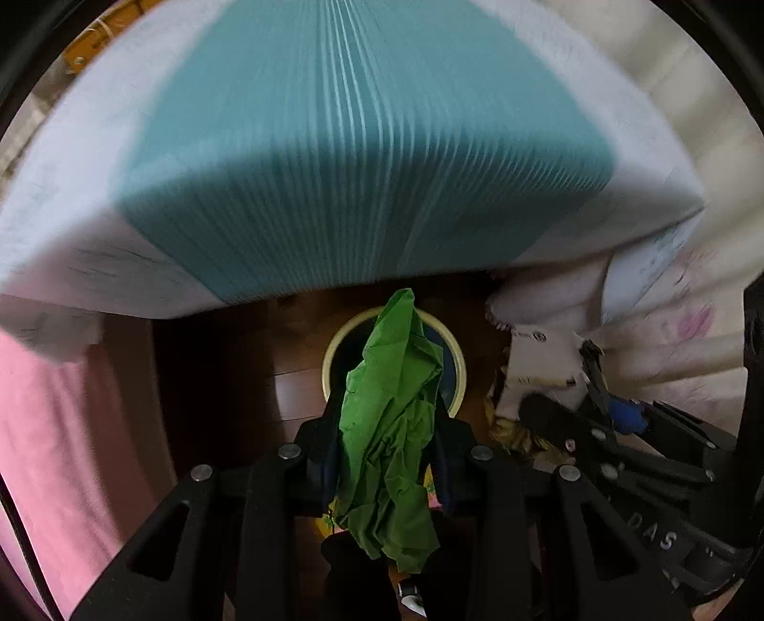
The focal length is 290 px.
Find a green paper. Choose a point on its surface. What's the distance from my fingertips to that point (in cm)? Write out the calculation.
Where the fingertips would meet: at (379, 398), depth ≈ 13.1 cm
Green paper: at (388, 406), depth ≈ 8.9 cm
Forward = object depth - fingertip depth = 8.9 - 13.1 = -4.2 cm
Right of the fingertips ≈ 0.3 cm
Down from the fingertips ≈ -0.9 cm
Total distance = sqrt(forward^2 + right^2 + down^2) = sqrt((-4.2)^2 + 0.3^2 + (-0.9)^2) = 4.3 cm
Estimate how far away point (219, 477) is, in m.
0.066
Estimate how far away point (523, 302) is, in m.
0.531
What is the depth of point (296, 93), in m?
0.083
